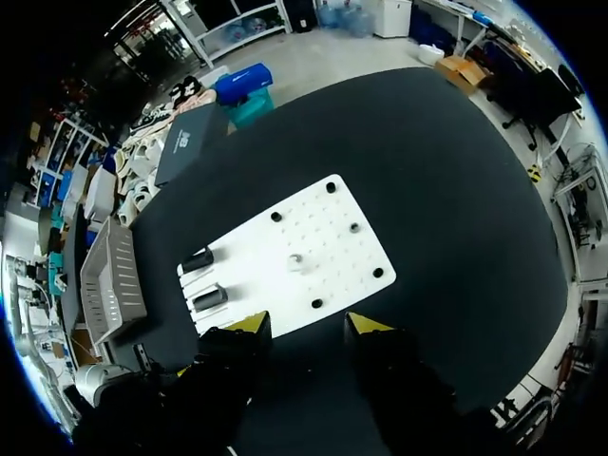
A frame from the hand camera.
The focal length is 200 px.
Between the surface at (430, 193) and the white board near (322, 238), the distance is 16.5 cm.
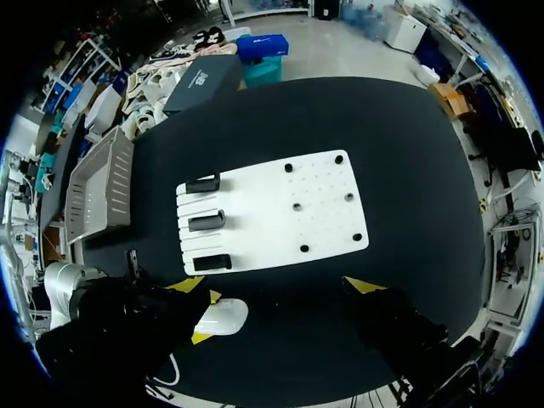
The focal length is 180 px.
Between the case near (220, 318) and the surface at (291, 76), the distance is 164.3 cm.
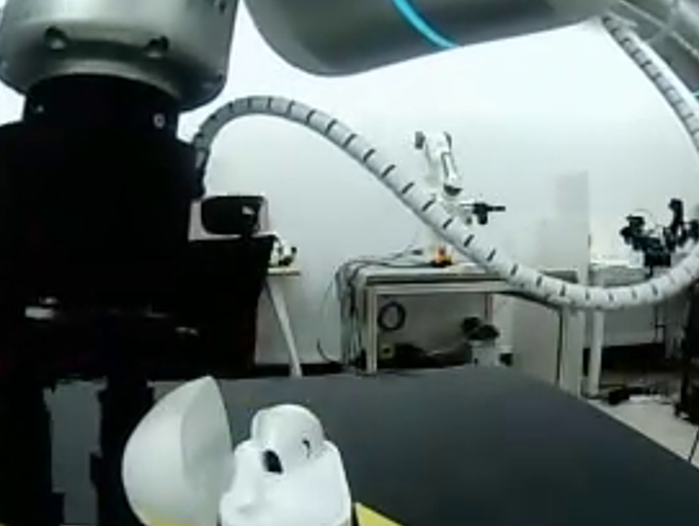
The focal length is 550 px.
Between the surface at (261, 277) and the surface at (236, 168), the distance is 103.1 cm.
